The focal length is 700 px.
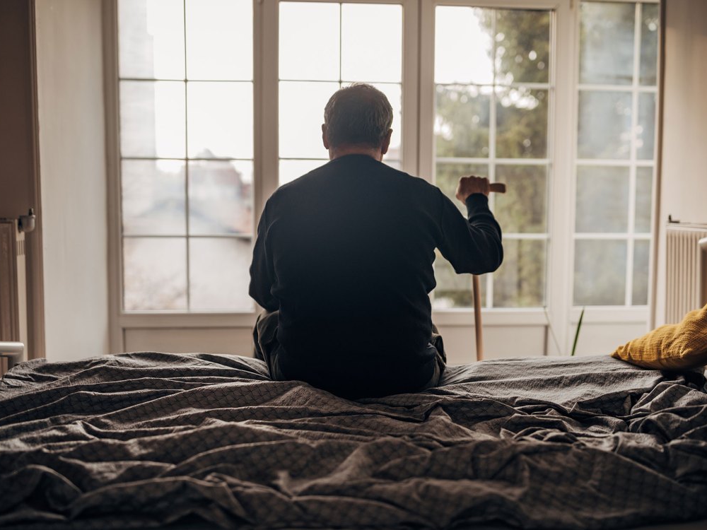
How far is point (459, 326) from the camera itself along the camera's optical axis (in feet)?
12.5

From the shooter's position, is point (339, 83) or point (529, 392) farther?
point (339, 83)

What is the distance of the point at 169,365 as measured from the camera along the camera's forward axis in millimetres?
1838

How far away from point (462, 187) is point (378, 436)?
37.2 inches

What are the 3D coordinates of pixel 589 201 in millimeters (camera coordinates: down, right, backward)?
(-359, 1326, -3903)

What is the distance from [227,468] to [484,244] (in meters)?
0.96

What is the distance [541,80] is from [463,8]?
0.57 meters

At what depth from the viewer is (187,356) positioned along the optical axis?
1923 mm

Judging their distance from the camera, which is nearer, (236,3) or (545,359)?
(545,359)

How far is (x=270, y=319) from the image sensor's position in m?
1.97

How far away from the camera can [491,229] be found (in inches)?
75.1

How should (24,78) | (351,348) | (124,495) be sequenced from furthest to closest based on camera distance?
(24,78)
(351,348)
(124,495)

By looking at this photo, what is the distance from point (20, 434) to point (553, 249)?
3.08m

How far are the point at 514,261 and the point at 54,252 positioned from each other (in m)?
2.34

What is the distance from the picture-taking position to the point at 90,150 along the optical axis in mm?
3469

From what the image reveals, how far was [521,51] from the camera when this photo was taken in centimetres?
380

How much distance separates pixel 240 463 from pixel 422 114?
285 cm

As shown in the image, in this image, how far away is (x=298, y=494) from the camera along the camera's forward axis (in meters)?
1.12

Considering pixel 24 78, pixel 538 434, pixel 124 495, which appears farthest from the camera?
pixel 24 78

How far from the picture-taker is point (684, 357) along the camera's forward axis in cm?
168

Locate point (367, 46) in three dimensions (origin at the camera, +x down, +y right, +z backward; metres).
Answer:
(-1.16, 0.07, -3.73)

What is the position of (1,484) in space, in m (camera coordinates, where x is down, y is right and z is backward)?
(0.35, -0.56, -1.13)

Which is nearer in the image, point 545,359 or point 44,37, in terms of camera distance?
point 545,359
